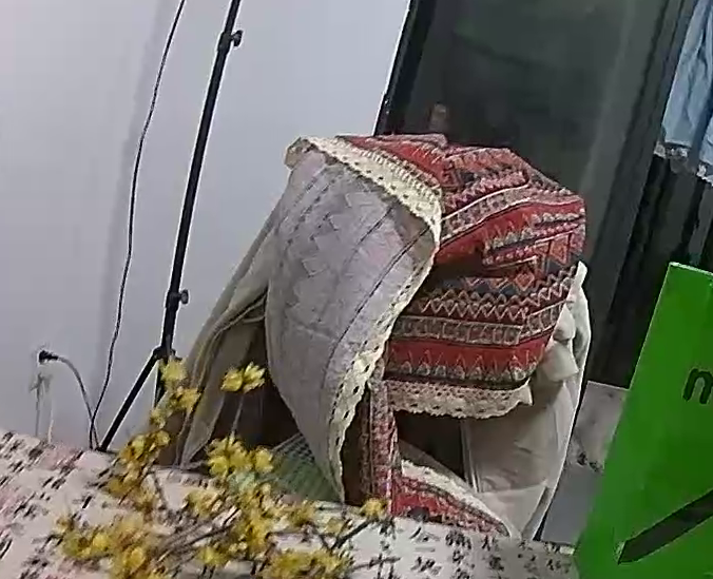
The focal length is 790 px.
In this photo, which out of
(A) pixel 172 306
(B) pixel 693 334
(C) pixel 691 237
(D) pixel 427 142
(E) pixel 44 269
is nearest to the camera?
(B) pixel 693 334

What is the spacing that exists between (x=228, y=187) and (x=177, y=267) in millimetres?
216

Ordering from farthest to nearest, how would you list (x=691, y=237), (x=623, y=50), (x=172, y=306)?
(x=691, y=237)
(x=623, y=50)
(x=172, y=306)

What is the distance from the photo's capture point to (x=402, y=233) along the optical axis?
3.469ft

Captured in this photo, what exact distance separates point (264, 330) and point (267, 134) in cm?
72.7

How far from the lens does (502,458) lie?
123.2cm

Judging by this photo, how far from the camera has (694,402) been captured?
1.733 feet

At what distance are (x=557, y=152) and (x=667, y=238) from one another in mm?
761

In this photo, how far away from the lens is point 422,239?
1.05 meters

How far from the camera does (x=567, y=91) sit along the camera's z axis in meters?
2.03

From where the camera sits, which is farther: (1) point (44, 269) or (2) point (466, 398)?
(1) point (44, 269)

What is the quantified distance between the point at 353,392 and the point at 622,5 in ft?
5.00

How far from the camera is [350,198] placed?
3.682 ft

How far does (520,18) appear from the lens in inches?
78.84

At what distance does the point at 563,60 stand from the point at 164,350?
4.141 ft

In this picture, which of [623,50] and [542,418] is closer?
[542,418]

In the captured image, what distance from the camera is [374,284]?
103.1 cm

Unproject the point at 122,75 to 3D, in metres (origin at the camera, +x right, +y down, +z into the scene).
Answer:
(-0.551, -0.494, 1.726)

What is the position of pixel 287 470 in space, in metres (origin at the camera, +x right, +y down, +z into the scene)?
(-0.102, 0.251, 1.094)

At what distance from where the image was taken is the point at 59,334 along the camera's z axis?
1.75m

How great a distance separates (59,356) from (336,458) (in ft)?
3.34

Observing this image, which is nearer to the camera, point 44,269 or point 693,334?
point 693,334

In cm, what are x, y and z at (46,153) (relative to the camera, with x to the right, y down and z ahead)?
(-65.8, -29.3, 155.8)
